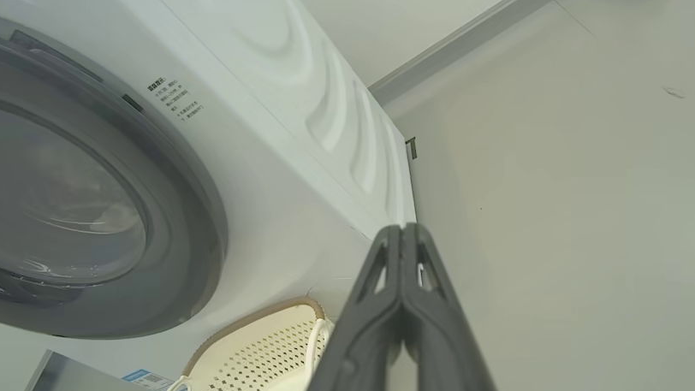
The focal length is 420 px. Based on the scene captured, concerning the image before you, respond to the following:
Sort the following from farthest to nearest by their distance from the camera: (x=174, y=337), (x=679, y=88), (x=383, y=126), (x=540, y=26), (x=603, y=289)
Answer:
1. (x=540, y=26)
2. (x=383, y=126)
3. (x=174, y=337)
4. (x=679, y=88)
5. (x=603, y=289)

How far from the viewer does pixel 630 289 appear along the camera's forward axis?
0.46 m

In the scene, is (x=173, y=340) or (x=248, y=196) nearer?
(x=248, y=196)

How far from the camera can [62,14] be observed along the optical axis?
0.37 metres

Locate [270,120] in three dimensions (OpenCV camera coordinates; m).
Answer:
(-0.082, -0.082, 0.477)

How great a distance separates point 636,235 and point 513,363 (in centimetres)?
22.2

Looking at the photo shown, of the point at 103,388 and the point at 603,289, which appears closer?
the point at 603,289

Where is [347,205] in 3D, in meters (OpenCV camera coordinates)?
(0.001, 0.013, 0.536)

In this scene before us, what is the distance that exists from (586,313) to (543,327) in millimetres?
54

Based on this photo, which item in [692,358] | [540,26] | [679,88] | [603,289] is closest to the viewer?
[692,358]

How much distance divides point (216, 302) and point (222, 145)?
0.29m

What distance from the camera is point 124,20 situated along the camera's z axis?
1.232ft

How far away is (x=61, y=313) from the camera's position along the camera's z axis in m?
0.63

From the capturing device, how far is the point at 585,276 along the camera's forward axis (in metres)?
0.50

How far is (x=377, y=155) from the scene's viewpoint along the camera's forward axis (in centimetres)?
70.7

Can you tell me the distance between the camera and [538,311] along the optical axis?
20.17 inches

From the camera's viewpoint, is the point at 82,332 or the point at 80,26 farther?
the point at 82,332

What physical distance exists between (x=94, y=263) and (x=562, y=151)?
71.3 cm

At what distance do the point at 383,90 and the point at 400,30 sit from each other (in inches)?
6.87

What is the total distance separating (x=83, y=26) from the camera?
0.38m

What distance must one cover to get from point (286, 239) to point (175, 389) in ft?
1.00

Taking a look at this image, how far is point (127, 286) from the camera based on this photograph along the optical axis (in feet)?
1.97

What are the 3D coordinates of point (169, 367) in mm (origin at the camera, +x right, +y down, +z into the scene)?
(-301, 295, 776)
